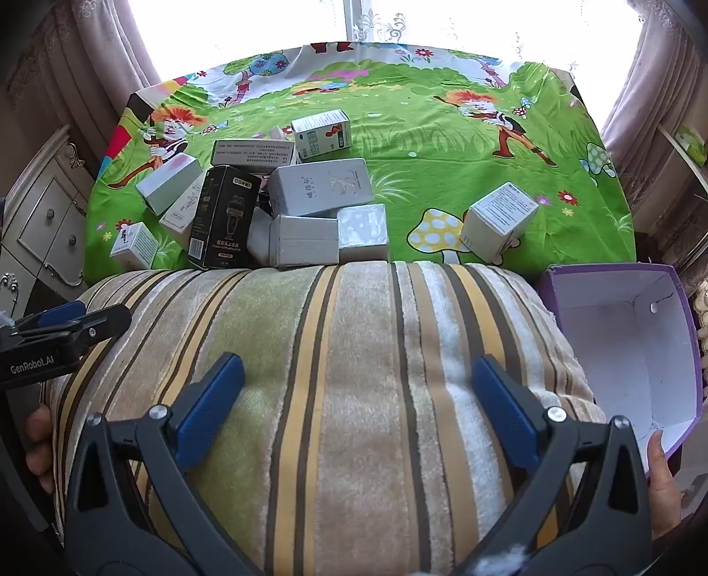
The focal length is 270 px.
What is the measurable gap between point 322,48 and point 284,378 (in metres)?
0.72

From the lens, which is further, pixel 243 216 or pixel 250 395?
pixel 243 216

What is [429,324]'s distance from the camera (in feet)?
0.39

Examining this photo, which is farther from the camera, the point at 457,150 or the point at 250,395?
the point at 457,150

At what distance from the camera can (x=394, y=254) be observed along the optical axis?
0.24 m

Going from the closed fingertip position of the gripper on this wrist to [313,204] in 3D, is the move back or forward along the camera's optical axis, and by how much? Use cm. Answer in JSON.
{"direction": "forward", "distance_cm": 7.8}

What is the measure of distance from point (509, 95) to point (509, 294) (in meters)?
0.53

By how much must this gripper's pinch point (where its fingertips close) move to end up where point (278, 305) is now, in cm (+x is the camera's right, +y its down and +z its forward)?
(-4.1, -2.1, 0.2)

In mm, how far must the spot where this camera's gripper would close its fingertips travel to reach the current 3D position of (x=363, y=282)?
37

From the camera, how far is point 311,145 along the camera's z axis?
303 millimetres

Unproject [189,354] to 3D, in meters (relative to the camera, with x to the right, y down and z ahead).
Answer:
(-0.081, 0.038, 0.108)

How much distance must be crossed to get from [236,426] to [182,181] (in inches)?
13.12

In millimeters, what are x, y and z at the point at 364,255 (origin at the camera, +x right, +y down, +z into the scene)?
(5, -15, 203)

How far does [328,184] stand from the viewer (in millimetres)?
214

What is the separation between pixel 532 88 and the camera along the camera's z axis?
366mm

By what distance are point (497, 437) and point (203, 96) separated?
29.13 inches

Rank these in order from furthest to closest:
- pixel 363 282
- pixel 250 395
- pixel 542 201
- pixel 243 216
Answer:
pixel 542 201, pixel 243 216, pixel 363 282, pixel 250 395

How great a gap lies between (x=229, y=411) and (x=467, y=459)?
8.8 cm

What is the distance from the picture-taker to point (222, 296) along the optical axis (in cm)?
14.0

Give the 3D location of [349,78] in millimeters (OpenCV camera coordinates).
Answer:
(-18, -425, 477)

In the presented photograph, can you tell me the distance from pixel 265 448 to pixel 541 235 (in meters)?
0.29

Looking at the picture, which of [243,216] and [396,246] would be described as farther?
[396,246]

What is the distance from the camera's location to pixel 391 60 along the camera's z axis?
0.49 meters

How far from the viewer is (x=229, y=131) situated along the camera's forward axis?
39.1 cm

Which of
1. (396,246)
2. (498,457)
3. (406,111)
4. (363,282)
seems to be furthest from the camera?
(406,111)

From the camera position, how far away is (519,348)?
0.363ft

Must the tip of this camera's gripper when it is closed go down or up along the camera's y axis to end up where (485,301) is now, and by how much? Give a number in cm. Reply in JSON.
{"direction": "up", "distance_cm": 2.3}
